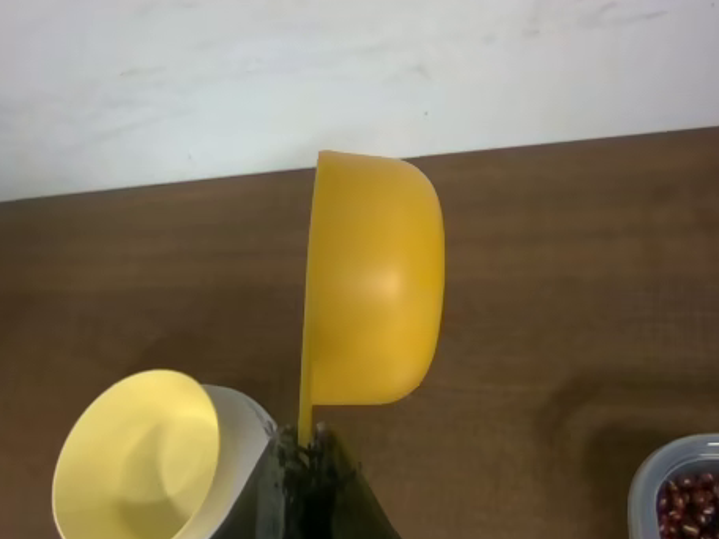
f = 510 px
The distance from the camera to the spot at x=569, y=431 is 347 millimetres.
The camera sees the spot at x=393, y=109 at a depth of 480 millimetres.
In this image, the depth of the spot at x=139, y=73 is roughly 474 millimetres.
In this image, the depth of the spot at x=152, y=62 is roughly 463 millimetres.
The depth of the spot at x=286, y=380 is 415 millimetres.
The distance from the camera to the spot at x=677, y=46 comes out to 407 millimetres.
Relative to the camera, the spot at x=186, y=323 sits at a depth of 471 millimetres.
